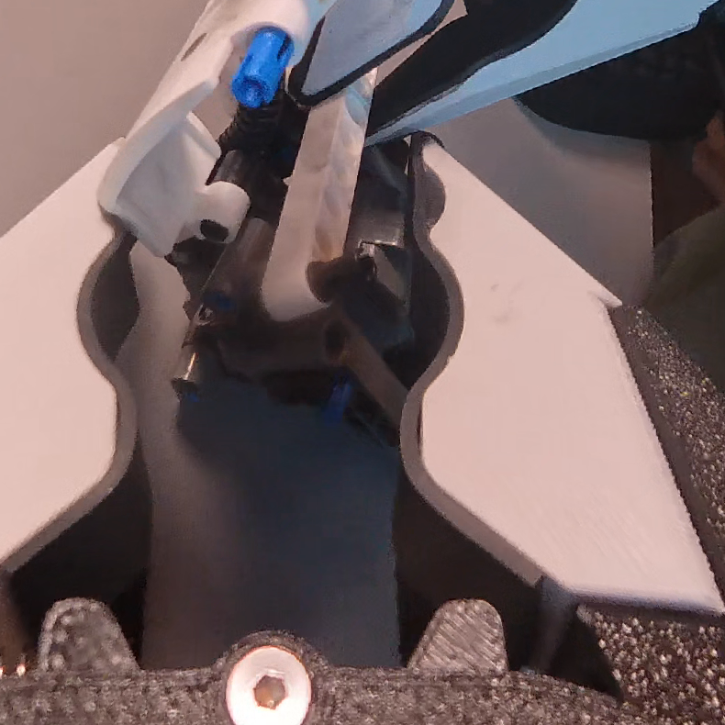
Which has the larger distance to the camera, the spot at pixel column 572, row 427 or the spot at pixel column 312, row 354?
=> The spot at pixel column 312, row 354
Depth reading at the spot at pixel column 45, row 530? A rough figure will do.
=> 7 cm
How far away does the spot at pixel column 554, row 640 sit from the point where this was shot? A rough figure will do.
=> 7 cm
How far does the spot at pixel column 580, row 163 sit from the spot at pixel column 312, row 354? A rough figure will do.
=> 22 cm
